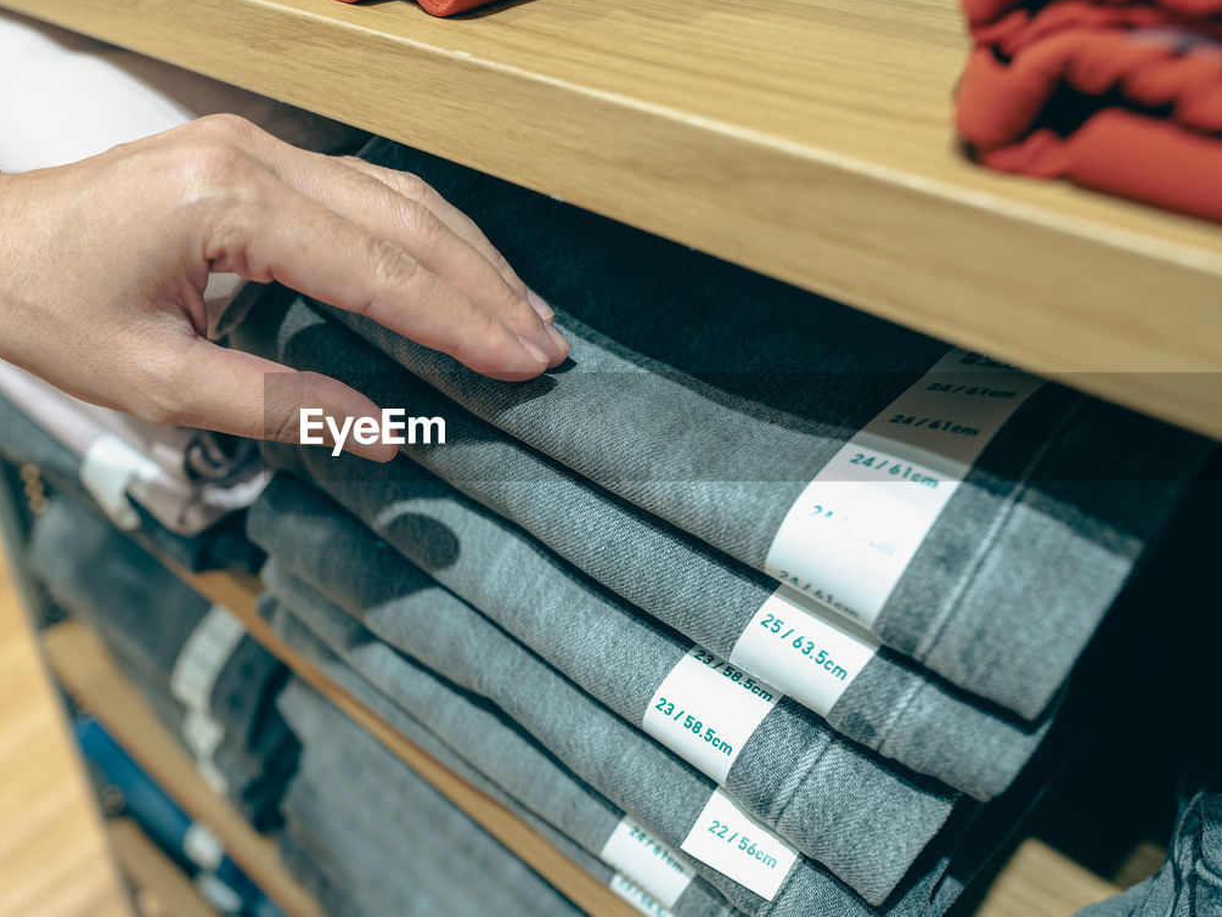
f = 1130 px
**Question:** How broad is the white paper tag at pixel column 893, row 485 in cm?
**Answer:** 3.3

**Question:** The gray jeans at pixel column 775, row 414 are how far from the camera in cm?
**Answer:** 34.8

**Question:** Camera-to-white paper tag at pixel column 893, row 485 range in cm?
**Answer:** 31.2

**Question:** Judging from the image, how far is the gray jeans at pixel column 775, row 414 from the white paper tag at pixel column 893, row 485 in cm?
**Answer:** 4.8

